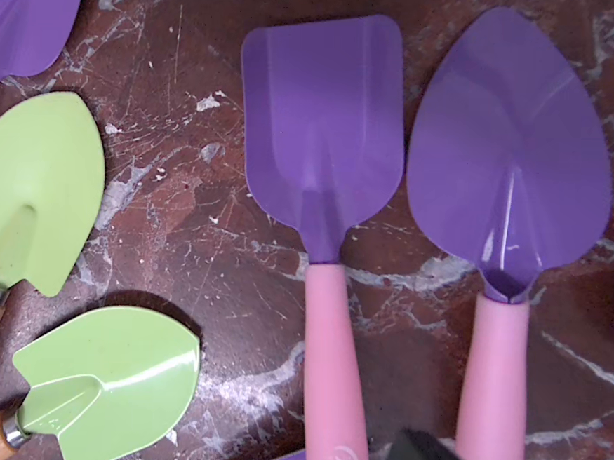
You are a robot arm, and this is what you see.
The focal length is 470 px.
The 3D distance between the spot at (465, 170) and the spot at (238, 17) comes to 118 mm.
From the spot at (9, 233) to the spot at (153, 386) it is 108 mm.
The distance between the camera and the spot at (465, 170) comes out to 224 mm.
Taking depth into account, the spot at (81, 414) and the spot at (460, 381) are 190 mm apart.
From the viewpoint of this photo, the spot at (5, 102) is 214 mm away.
